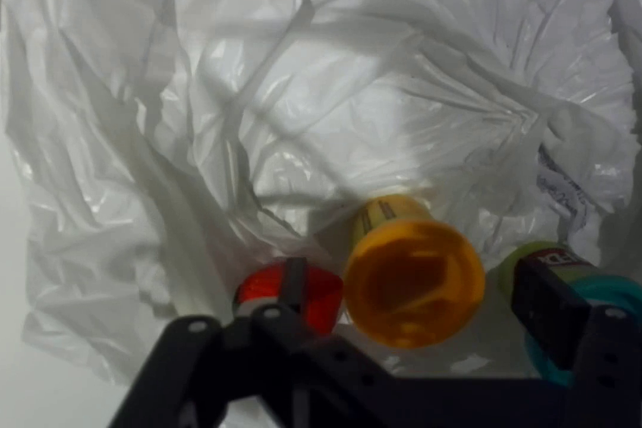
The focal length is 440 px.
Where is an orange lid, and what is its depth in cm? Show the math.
Position in the image: (413, 285)
Opposite edges: (363, 332), (446, 224)
Size in the image = √((446 − 363)² + (332 − 224)²) = 136 px
Actual size ≈ 5.0 cm
Distance from the camera = focal length × actual size ÷ size in the image = 440 × 5.0 ÷ 136 = 16.2 cm
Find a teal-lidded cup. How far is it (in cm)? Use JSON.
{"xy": [623, 296], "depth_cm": 15.9}
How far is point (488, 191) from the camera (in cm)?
19.5
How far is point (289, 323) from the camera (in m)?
0.11
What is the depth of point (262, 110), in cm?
18.0
